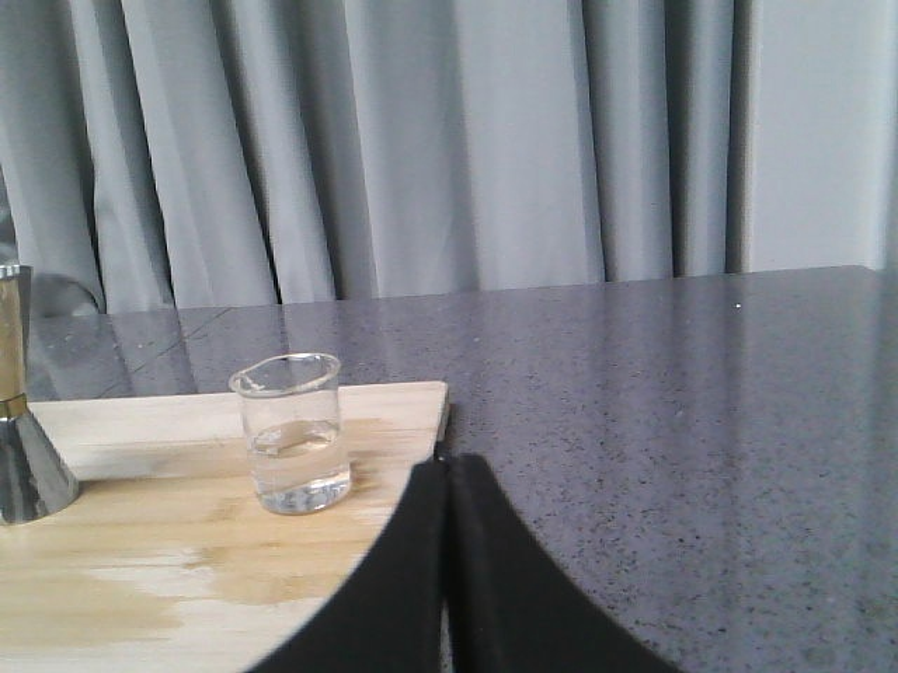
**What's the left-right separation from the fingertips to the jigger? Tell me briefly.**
Best guess: 19.1 cm left.

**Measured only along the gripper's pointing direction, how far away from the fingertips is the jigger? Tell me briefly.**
17.9 cm from the fingertips.

